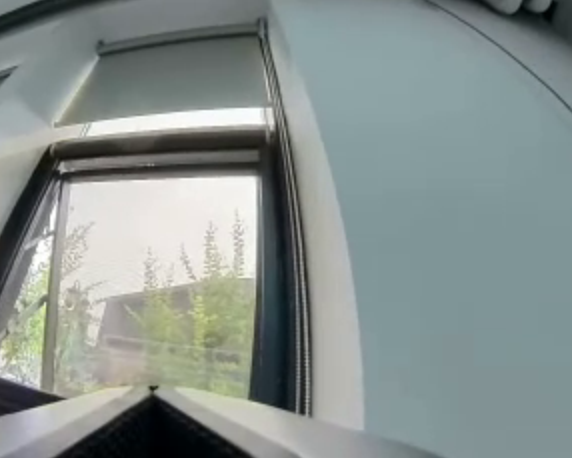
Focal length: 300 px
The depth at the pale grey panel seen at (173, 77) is 992 mm.
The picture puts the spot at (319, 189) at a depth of 514 mm.
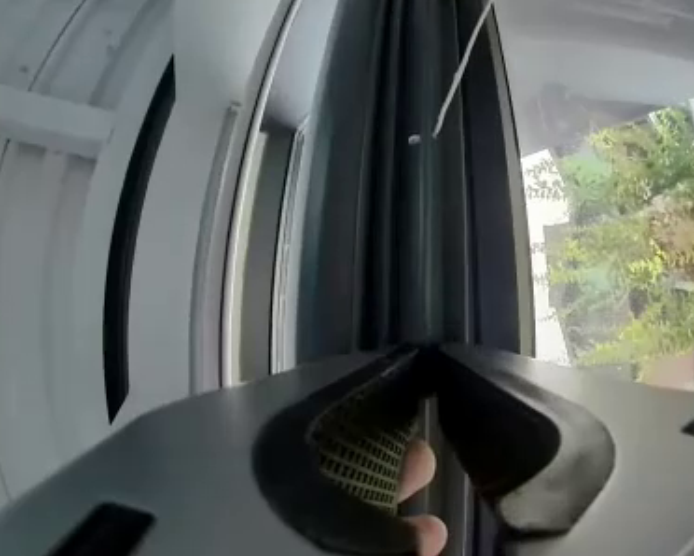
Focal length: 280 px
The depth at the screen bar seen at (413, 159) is 114 mm.
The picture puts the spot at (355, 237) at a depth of 122 mm.
